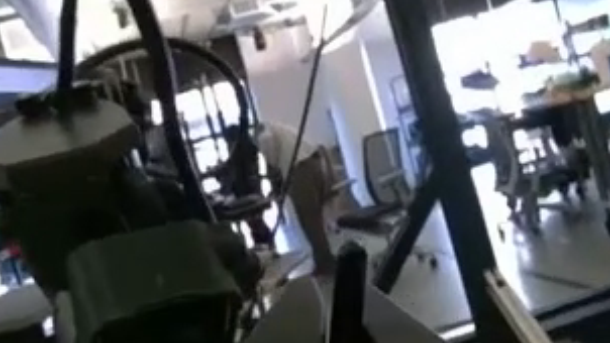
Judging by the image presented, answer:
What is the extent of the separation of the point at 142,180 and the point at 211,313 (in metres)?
0.076

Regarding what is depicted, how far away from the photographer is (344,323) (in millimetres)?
89

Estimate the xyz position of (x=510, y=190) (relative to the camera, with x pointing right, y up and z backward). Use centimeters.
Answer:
(155.2, -15.0, -505.5)

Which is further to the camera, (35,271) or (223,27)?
(223,27)

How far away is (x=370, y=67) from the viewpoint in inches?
201.52

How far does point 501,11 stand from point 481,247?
5.042 m

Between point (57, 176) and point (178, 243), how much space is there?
59mm

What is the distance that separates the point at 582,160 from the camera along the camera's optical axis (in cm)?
485.5

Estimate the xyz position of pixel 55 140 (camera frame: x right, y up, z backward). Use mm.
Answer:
(-96, 12, -246)

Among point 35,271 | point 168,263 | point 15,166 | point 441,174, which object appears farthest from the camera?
point 441,174

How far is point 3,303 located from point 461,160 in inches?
40.80

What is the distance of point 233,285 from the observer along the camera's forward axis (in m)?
0.212

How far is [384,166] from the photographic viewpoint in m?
4.825

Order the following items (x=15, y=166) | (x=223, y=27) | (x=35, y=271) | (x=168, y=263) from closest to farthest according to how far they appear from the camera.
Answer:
(x=168, y=263) < (x=15, y=166) < (x=35, y=271) < (x=223, y=27)

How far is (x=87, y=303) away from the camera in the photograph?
19.9cm

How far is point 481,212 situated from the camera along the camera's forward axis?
2.461ft

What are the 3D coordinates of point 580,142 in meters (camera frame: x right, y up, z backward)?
(1.994, 0.209, -4.848)

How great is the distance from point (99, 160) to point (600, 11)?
5744mm

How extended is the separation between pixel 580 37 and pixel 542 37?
0.912ft

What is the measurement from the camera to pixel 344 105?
5126 millimetres

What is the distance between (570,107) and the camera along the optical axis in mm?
4755

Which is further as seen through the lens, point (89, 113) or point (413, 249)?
point (413, 249)
